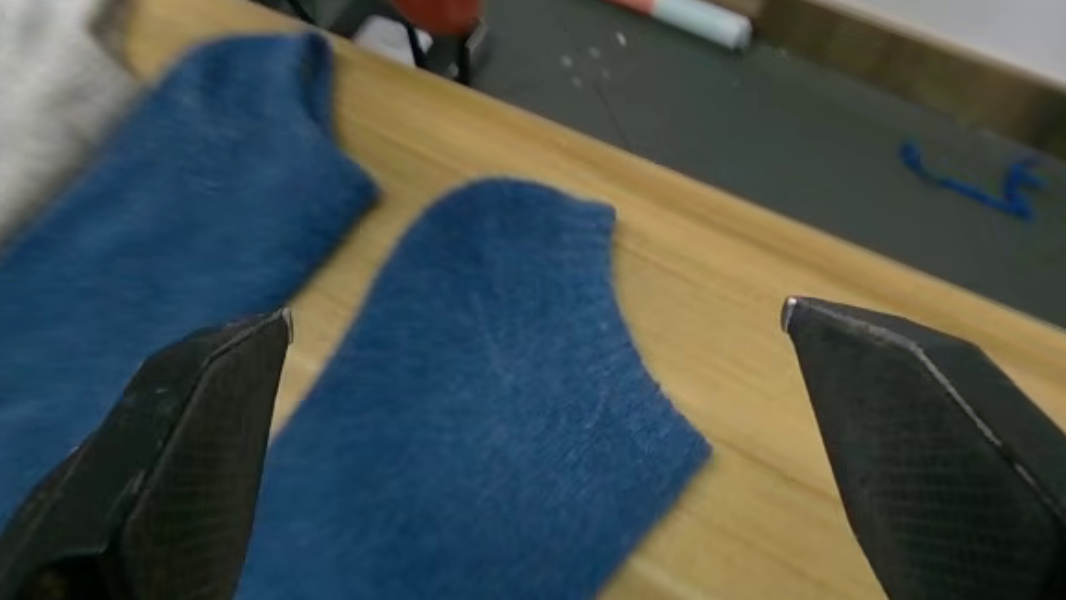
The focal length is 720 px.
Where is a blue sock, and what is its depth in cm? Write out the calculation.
Position in the image: (484, 451)
Endpoints: (313, 392), (608, 577)
Size in the image = sqrt((608 - 313)**2 + (577 - 392)**2) = 348 px
Actual size ~ 8.2 cm
Depth = focal length * actual size / size in the image = 720 * 8.2 / 348 = 17.0 cm
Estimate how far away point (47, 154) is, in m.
0.233
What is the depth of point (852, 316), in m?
0.090
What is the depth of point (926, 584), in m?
0.073
